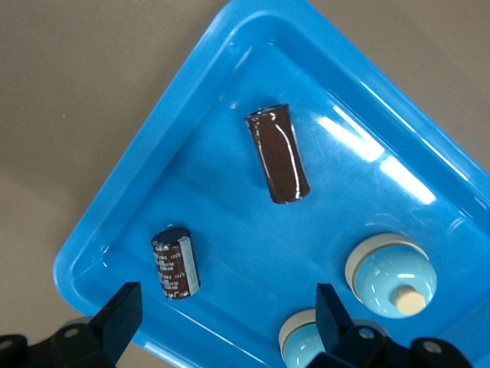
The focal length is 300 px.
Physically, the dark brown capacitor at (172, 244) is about 5 centimeters in length.
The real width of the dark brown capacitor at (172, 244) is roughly 3 centimeters.
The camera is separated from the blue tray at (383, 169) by 22 centimeters.
